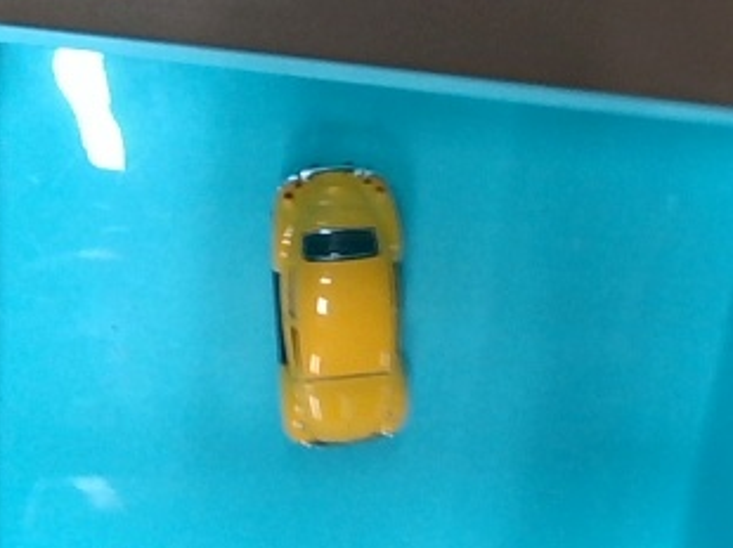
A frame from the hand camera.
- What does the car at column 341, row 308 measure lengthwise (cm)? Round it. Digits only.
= 10
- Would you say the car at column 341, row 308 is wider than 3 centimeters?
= Yes.
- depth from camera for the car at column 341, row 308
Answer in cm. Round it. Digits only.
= 31
